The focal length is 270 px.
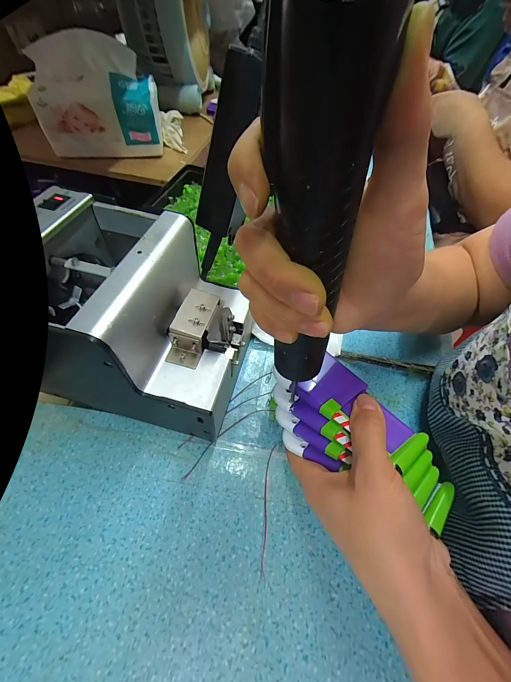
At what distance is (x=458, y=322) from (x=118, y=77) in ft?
1.691

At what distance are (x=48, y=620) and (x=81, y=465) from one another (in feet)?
0.317

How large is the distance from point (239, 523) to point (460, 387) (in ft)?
0.642

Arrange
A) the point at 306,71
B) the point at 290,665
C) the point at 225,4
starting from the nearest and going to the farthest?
the point at 306,71 < the point at 290,665 < the point at 225,4

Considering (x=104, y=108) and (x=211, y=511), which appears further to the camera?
(x=104, y=108)

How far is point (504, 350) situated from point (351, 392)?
98mm

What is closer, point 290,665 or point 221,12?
point 290,665

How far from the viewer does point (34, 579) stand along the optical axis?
194mm

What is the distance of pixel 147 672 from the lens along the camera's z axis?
175 mm

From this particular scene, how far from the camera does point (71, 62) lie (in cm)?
34.9

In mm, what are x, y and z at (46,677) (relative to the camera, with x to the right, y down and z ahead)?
(-130, 210, 170)

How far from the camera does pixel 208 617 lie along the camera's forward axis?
0.191 meters

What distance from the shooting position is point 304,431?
8.70 inches

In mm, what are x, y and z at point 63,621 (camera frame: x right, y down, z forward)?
(-130, 189, 184)

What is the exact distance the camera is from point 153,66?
462 millimetres

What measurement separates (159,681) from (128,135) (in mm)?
577

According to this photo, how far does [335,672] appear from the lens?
0.593ft

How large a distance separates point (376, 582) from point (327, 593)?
8.2 centimetres

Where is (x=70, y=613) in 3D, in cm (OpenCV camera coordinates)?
(-12.7, 18.6, 18.6)

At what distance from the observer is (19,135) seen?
0.427m

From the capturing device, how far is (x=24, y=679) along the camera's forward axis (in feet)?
0.554

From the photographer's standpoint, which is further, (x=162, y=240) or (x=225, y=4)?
(x=225, y=4)

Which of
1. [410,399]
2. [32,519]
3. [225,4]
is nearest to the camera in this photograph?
[32,519]
